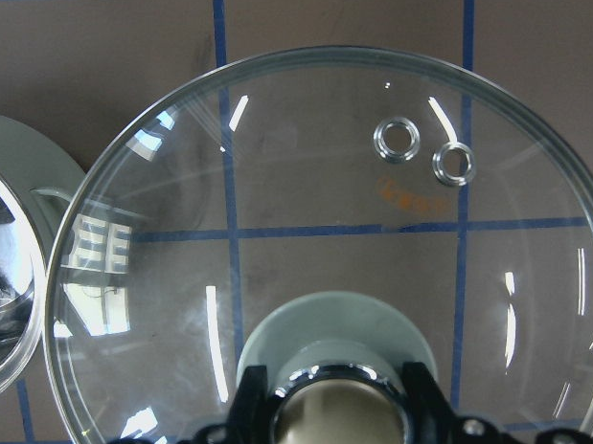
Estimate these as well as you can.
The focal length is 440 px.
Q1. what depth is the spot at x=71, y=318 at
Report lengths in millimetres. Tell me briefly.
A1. 197mm from the camera.

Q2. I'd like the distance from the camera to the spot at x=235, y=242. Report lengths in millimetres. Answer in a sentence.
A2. Its depth is about 442mm.

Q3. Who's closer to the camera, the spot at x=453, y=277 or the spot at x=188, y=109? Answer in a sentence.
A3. The spot at x=188, y=109 sits closer.

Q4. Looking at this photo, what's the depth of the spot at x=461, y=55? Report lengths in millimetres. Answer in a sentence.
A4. I'd say 424mm.

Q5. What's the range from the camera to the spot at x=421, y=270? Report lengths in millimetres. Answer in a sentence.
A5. The camera is 463mm from the spot at x=421, y=270.

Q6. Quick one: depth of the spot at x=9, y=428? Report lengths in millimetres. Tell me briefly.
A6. 504mm.

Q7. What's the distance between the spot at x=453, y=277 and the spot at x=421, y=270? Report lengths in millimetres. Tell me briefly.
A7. Approximately 36mm.

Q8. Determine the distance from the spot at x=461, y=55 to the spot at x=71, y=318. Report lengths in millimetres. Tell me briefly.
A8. About 400mm apart.

